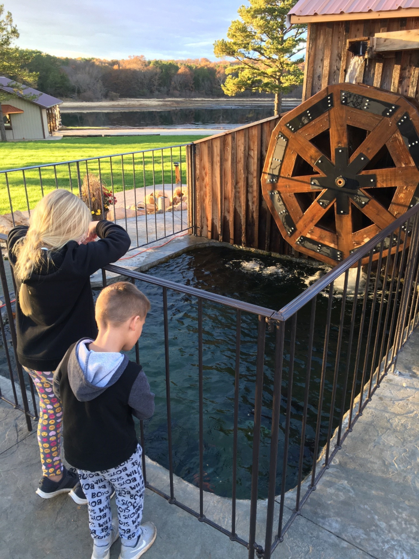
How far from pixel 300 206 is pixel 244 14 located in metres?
36.7

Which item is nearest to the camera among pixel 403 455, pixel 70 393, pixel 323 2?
pixel 70 393

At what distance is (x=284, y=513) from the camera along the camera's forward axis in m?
2.17

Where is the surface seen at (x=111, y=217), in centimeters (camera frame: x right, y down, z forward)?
(-200, -126, 917)

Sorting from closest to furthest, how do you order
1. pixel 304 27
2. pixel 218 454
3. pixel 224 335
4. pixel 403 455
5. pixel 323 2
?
pixel 403 455 < pixel 218 454 < pixel 224 335 < pixel 323 2 < pixel 304 27

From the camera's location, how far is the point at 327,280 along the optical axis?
68.6 inches

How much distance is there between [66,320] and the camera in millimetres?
1998

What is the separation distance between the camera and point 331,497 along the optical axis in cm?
227

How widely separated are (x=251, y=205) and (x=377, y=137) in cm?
247

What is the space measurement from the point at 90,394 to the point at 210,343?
11.0ft

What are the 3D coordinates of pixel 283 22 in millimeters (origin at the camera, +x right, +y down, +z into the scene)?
(5975, -20780, 36500)

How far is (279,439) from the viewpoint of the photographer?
3334mm

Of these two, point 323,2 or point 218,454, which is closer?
point 218,454

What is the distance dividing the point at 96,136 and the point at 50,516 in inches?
1501

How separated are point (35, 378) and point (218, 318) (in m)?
3.41

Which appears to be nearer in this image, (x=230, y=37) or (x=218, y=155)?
(x=218, y=155)

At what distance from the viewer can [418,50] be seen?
5367mm

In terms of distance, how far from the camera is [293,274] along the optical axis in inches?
267

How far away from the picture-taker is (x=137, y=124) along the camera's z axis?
62344 mm

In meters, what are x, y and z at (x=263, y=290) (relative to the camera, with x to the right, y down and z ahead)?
(0.73, 0.15, 6.18)

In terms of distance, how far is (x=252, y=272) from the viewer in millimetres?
6809

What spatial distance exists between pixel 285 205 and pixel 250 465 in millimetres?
4130

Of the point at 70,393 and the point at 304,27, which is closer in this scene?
the point at 70,393
